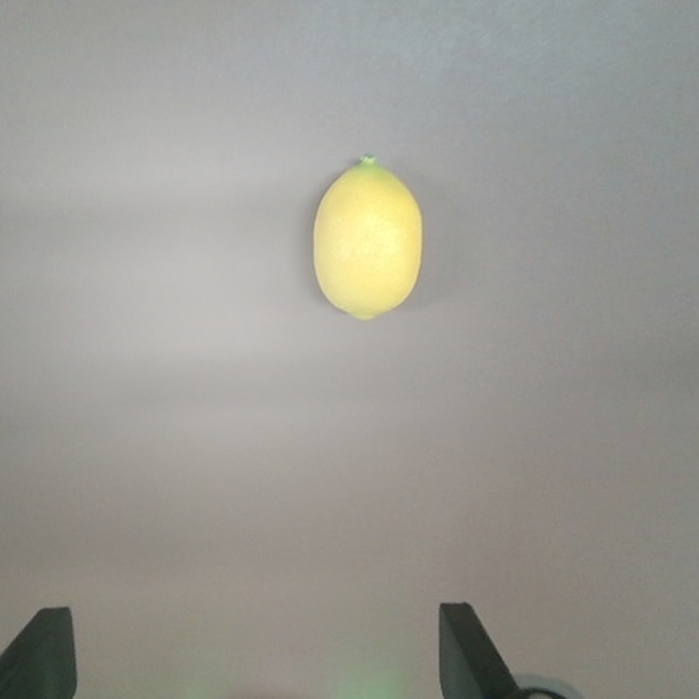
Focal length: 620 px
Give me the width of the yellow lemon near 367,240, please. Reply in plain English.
About 6.2 cm.

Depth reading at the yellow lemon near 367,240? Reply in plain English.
Its depth is about 33.8 cm.

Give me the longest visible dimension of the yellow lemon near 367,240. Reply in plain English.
That's around 9.3 cm.

